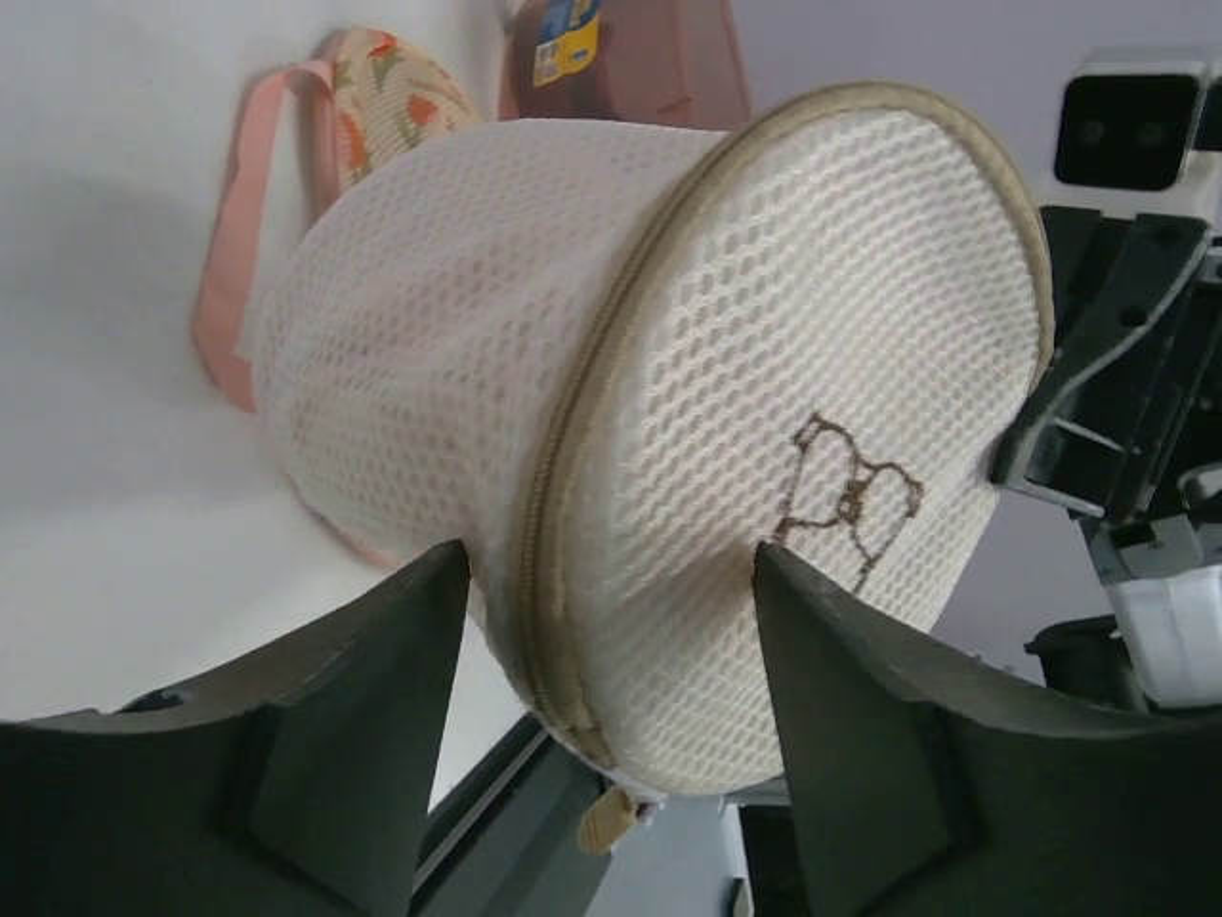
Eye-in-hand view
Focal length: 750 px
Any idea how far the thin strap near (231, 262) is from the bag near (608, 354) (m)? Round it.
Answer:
~0.26 m
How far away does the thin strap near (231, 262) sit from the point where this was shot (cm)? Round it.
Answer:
~32 cm
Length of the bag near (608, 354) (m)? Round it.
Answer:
~0.18 m
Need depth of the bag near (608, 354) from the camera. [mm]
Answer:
~120 mm
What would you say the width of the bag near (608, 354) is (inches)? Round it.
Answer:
~5 in
